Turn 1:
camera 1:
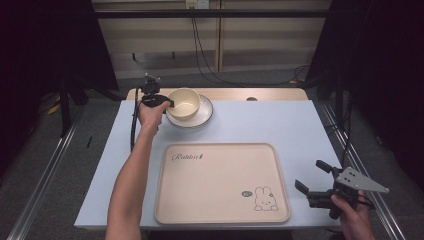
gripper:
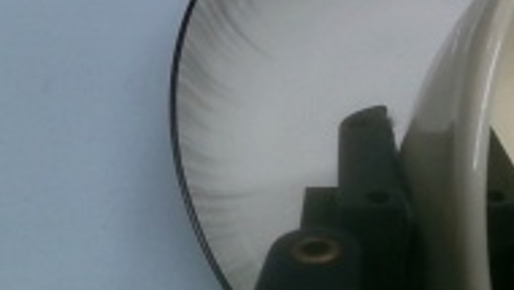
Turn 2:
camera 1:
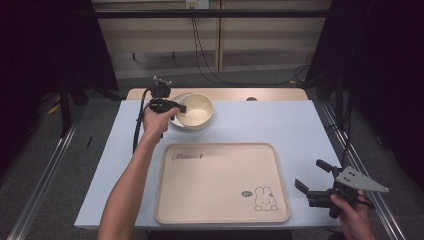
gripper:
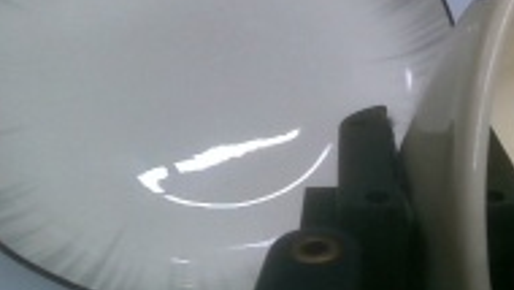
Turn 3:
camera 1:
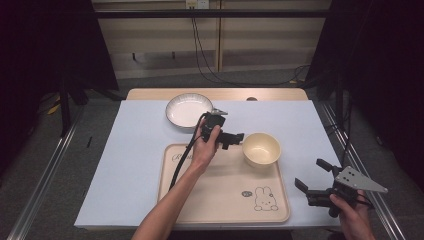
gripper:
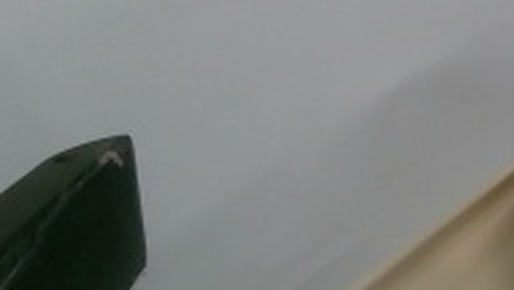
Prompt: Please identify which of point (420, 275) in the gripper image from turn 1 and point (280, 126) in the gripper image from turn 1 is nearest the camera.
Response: Should be point (420, 275) in the gripper image from turn 1.

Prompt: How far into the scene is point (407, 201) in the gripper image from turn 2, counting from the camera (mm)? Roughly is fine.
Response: It's 81 millimeters away.

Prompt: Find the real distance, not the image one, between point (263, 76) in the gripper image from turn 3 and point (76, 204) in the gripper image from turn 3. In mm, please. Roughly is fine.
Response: About 125 millimeters, straight-line.

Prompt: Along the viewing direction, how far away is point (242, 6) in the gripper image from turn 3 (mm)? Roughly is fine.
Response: Point (242, 6) in the gripper image from turn 3 sits about 213 millimeters away.

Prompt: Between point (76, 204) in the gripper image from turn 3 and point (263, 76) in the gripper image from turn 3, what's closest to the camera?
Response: That would be point (76, 204) in the gripper image from turn 3.

